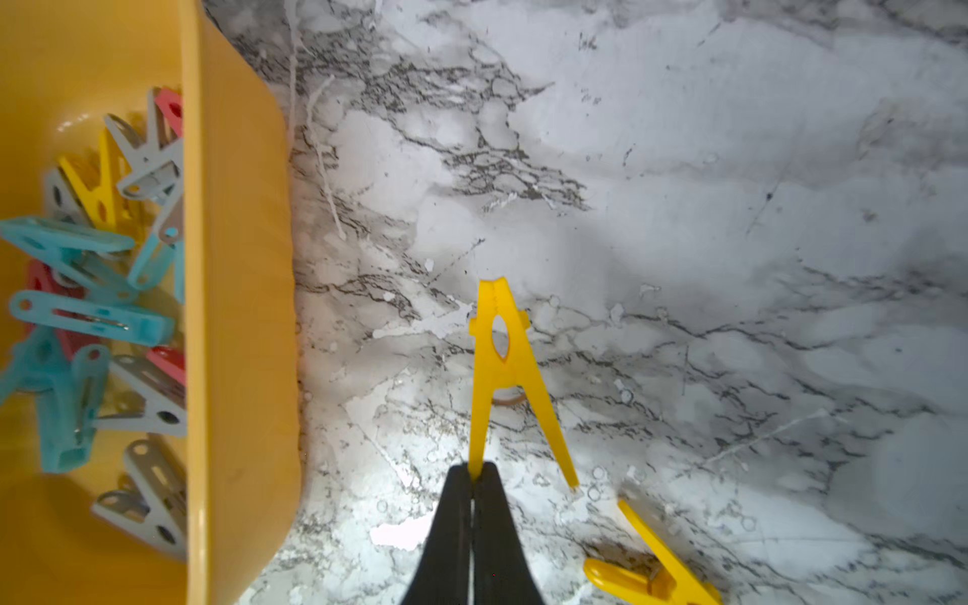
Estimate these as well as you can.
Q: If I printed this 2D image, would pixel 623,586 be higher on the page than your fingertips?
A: No.
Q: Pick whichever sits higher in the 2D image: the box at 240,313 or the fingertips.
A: The box at 240,313.
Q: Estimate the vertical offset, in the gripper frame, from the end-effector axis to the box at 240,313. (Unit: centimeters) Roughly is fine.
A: Up: 3 centimeters.
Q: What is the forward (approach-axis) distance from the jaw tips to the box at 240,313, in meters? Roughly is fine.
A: 0.04 meters.
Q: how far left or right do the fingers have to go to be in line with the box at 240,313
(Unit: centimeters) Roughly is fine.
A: Left: 8 centimeters.
